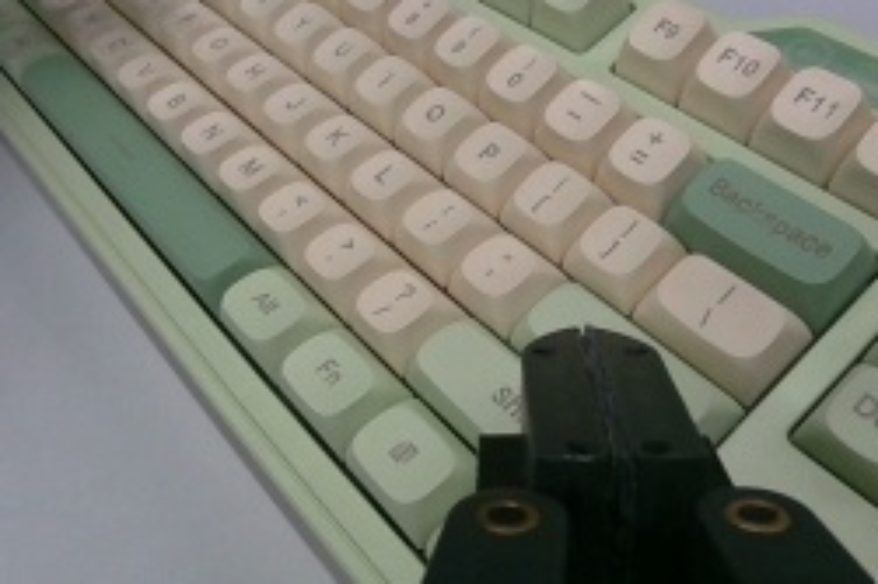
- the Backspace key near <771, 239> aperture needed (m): 0.017
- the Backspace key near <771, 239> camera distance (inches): 5.3
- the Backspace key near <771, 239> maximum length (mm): 37
